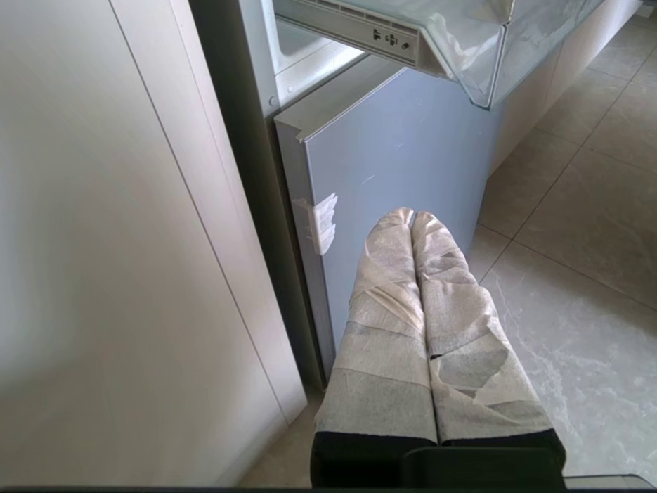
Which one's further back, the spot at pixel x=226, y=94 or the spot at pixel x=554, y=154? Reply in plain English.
The spot at pixel x=554, y=154 sits farther back.
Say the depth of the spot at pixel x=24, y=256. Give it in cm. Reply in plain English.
About 38.5 centimeters from the camera.
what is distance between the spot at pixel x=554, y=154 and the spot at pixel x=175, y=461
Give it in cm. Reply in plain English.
156.4 centimeters
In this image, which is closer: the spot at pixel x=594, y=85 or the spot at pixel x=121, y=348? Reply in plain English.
The spot at pixel x=121, y=348 is closer to the camera.
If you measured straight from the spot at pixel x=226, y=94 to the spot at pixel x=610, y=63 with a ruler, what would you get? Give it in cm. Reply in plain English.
Somewhere around 218.6 centimeters.
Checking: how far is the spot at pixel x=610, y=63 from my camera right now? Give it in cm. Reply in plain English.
202.7 centimeters or so.
